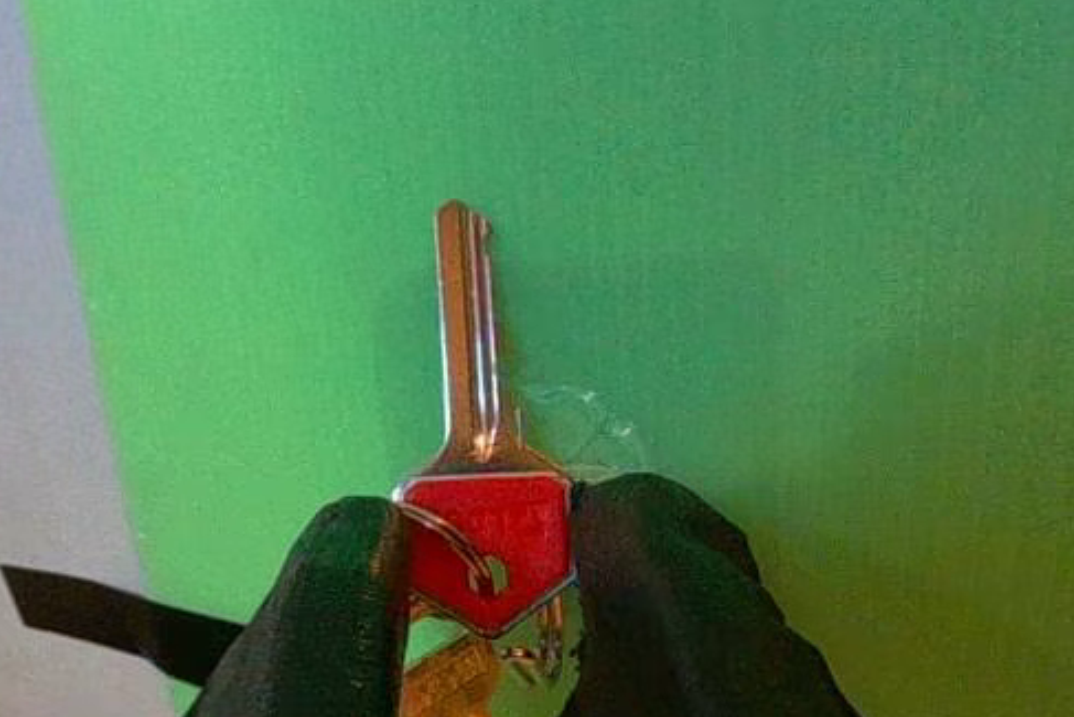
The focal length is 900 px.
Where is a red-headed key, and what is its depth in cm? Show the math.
Location: (501, 495)
Endpoints: (474, 212), (485, 635)
Size in pixels = √((485 - 474)² + (635 - 212)²) = 423 px
Real size ≈ 5.1 cm
Distance from the camera = focal length × real size / size in pixels = 900 × 5.1 / 423 = 10.9 cm
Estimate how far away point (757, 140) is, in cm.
8.4
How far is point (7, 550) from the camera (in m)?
0.203
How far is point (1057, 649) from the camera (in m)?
0.082
